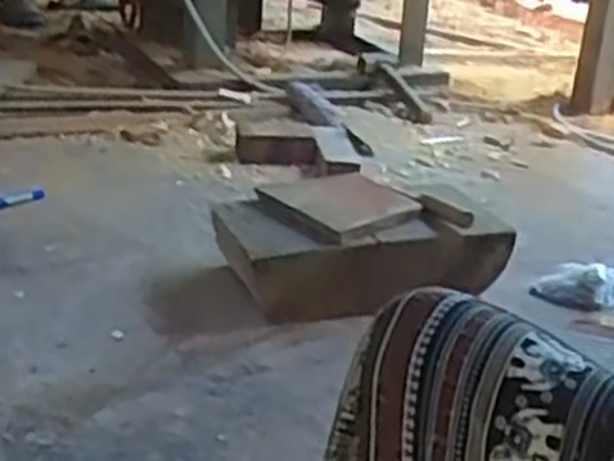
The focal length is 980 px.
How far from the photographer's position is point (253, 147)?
7.414ft

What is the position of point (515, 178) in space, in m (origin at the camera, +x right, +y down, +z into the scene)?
(0.489, -0.122, 2.296)

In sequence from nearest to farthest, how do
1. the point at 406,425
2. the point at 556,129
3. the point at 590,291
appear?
the point at 406,425
the point at 590,291
the point at 556,129

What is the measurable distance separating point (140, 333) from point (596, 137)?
1584 mm

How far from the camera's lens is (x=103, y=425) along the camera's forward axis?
1253 mm

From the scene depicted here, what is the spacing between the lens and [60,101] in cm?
254.5

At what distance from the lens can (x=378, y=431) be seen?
497mm

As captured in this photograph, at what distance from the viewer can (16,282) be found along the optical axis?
163.0 centimetres

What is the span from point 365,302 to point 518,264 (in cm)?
43.6

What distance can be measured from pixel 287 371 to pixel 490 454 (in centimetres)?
97.4

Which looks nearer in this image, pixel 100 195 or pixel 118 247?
pixel 118 247

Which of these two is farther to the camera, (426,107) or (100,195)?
(426,107)

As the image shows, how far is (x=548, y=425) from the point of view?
1.467 ft

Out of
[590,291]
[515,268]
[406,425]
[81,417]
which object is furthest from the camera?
[515,268]

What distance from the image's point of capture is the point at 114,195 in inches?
78.36

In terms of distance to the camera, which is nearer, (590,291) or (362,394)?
(362,394)

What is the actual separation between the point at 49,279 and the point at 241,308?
31.8 centimetres

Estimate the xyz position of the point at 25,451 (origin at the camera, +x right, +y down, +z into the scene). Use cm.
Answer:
(-33.9, 26.5, 119.5)

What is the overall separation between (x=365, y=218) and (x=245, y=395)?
38.2 cm

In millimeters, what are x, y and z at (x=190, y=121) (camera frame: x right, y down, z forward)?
(-291, -272, 2487)

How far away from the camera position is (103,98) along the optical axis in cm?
266.8

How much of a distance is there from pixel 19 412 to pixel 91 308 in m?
0.302

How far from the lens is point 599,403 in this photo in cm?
45.7
